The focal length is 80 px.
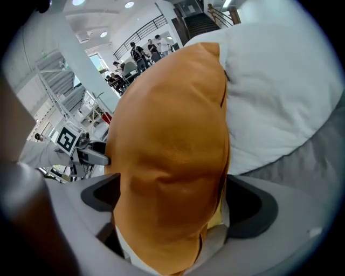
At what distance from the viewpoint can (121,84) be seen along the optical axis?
8.846ft

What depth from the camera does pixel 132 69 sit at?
1749mm

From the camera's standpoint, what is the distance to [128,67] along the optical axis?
5.340ft

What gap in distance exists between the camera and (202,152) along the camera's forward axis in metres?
0.088

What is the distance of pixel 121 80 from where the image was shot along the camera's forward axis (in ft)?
9.082

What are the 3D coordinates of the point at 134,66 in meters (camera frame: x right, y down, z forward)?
(-1.014, -1.943, 1.745)

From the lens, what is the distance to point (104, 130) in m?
1.230

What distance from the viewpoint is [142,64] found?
2301mm

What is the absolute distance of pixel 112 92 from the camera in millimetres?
1022

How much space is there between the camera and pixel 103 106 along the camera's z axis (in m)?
0.949
